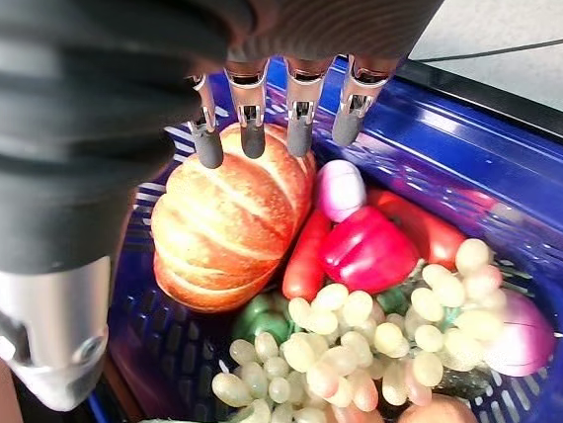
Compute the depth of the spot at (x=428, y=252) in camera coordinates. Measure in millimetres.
Depth: 271 millimetres.
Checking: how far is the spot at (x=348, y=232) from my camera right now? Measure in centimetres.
Estimated at 27.1 centimetres.
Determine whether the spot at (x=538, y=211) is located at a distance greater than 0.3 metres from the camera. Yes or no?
No.
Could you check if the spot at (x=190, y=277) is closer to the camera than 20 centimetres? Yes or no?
No.
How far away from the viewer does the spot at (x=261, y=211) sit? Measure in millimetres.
I'd say 256 millimetres.
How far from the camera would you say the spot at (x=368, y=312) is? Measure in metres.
Maybe 0.243 metres.
